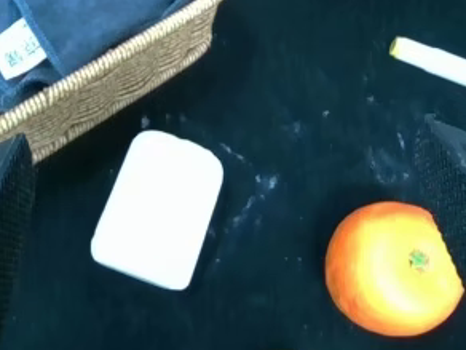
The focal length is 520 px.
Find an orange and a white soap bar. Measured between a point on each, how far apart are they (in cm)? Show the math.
Orange: at (394, 288), depth ≈ 26.7 cm
White soap bar: at (161, 203), depth ≈ 29.7 cm
Gap in the image plane ≈ 12.9 cm
Depth gap = 29.7 - 26.7 = 3.0 cm
Distance = √(gap in the image plane² + depth gap²) = √(12.9² + 3.0²) = 13.2 cm
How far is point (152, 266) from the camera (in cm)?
28.5
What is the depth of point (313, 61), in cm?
37.3
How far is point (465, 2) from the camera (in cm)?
41.2
